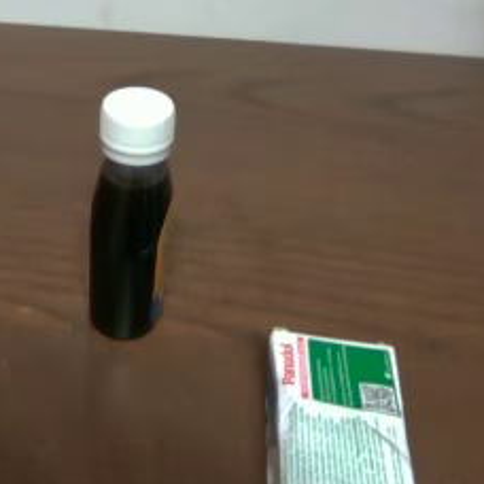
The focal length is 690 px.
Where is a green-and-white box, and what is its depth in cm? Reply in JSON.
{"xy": [340, 470], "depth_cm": 23.4}
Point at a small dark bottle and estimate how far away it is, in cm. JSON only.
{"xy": [132, 198], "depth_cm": 28.1}
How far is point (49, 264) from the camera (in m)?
0.361
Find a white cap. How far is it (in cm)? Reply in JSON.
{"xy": [136, 107], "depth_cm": 27.2}
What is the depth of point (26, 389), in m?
0.292
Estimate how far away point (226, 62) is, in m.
0.581
